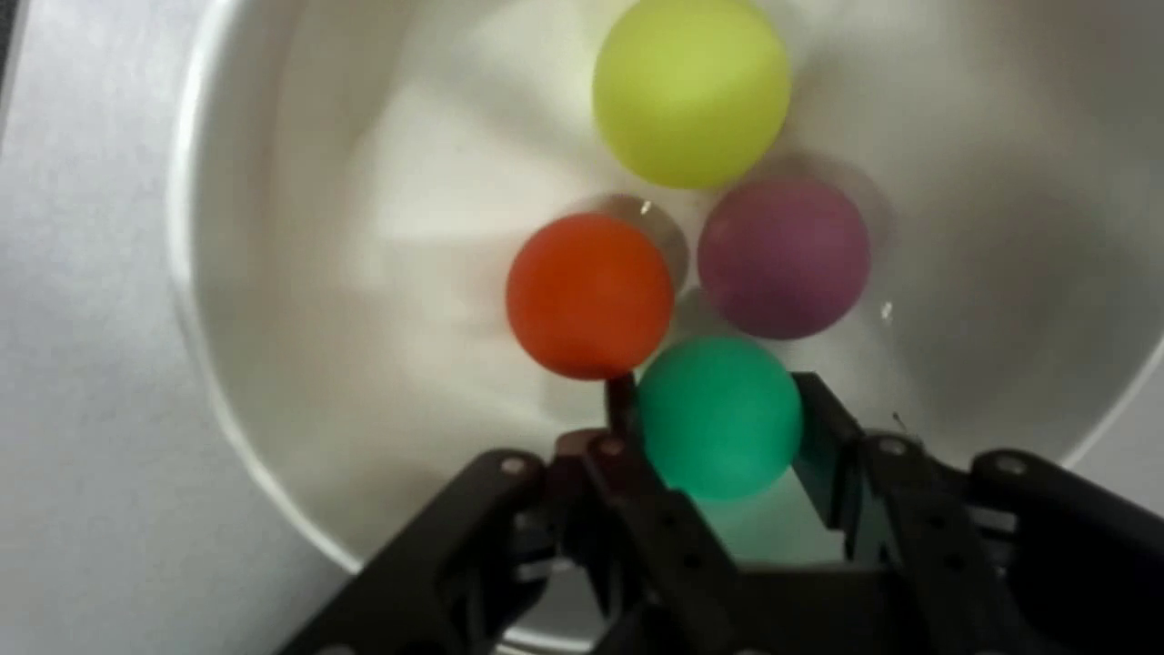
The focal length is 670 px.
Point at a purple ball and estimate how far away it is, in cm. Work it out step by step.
Location: (783, 259)
Edges: (697, 257), (870, 257)
Size in pixels = 870 − 697 = 173 px
True size ≈ 3.7 cm
Depth = focal length × true size ÷ size in pixels = 670 × 3.7 ÷ 173 = 14.3 cm
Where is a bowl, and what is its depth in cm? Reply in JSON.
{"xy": [187, 265], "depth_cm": 9.3}
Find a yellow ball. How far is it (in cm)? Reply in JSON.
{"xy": [690, 93], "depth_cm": 12.1}
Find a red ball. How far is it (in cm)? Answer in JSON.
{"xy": [588, 297], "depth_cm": 13.7}
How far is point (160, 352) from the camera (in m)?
0.18
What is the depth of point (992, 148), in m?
0.15
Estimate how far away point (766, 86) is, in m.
0.12
